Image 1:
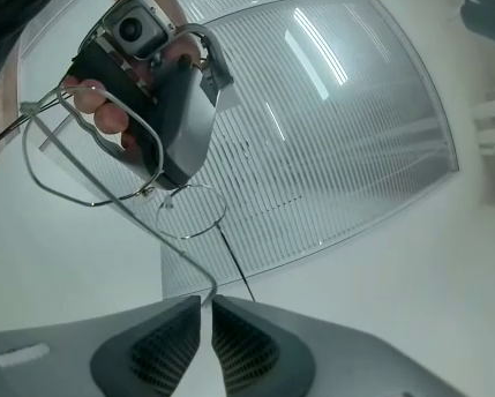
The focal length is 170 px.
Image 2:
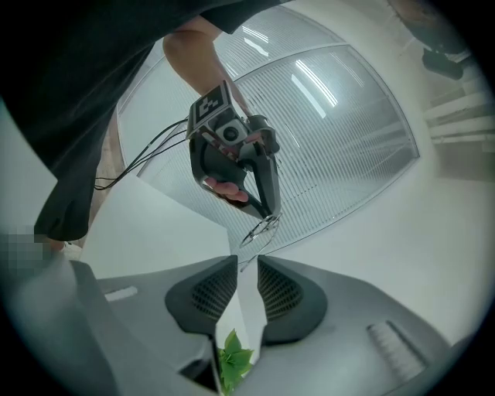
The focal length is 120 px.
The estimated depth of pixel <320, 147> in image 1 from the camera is 0.635 m.
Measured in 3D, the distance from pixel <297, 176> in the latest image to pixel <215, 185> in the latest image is 0.579 m.
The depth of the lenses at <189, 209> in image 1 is 0.649 m.
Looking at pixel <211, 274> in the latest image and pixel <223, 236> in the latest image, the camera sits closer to pixel <211, 274> in the latest image.
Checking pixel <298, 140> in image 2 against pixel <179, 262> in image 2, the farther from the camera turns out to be pixel <298, 140> in image 2.
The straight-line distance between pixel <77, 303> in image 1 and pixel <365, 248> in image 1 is 0.901 m.
